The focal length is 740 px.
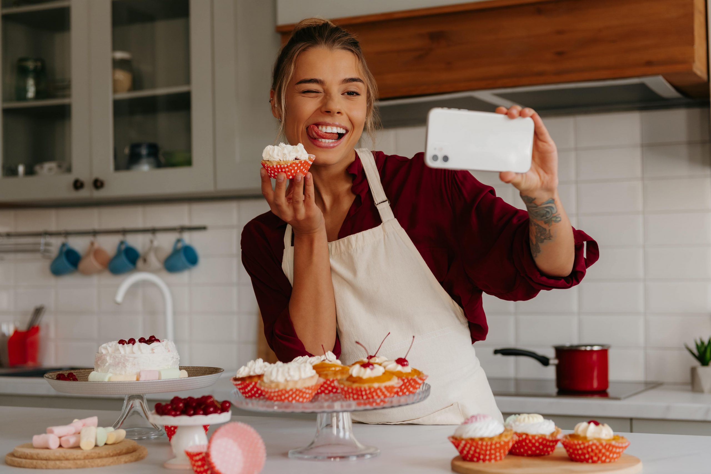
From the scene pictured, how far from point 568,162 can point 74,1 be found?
1.91 metres

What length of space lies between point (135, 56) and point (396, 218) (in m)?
1.71

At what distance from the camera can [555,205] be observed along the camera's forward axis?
1.09 metres

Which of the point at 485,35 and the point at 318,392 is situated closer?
the point at 318,392

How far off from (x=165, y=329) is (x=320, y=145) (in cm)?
173

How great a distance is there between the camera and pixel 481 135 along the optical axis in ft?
3.13

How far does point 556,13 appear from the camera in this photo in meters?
1.99

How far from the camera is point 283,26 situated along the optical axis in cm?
235

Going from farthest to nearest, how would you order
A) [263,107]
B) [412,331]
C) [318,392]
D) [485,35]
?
[263,107], [485,35], [412,331], [318,392]

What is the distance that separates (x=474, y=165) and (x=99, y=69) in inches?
85.6

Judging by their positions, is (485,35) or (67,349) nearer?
(485,35)

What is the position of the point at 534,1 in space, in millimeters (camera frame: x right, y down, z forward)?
(483, -636, 1992)

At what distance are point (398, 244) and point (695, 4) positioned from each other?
1108 mm

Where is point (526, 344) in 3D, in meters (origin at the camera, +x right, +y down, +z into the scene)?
(0.57, 0.36, 2.46)

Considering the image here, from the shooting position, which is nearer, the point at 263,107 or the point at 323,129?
the point at 323,129

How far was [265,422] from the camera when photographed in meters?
1.34

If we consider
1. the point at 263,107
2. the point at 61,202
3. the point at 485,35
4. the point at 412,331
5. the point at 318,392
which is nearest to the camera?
the point at 318,392

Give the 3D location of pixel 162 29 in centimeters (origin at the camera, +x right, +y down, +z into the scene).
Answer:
(-70, -75, 268)

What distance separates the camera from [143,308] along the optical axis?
2943mm

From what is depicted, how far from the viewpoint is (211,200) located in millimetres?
2877

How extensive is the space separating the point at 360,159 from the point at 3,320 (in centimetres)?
228

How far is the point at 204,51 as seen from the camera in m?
2.57

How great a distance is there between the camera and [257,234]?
60.4 inches
